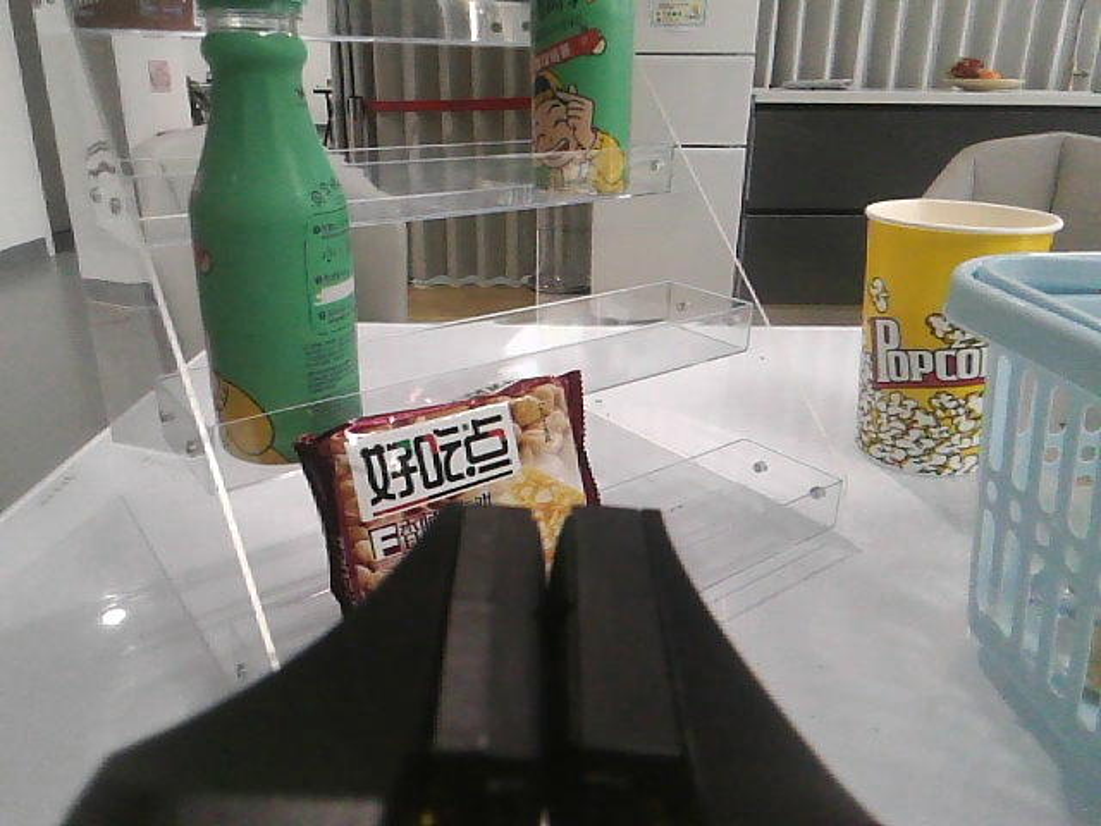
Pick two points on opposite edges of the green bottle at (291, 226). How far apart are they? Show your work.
Actual size ≈ 6.6 cm
Edge pixels: (191, 237), (350, 221)
Size in pixels = √((350 − 191)² + (237 − 221)²) = 160 px
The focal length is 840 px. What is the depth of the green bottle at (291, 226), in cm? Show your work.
Distance = focal length × actual size ÷ size in pixels = 840 × 6.6 ÷ 160 = 34.6 cm
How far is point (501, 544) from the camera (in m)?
0.104
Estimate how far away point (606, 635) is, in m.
0.084
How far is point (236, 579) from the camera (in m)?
0.476
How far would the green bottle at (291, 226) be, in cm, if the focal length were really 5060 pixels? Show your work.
Distance = focal length × actual size ÷ size in pixels = 5060 × 6.6 ÷ 160 = 208.7 cm
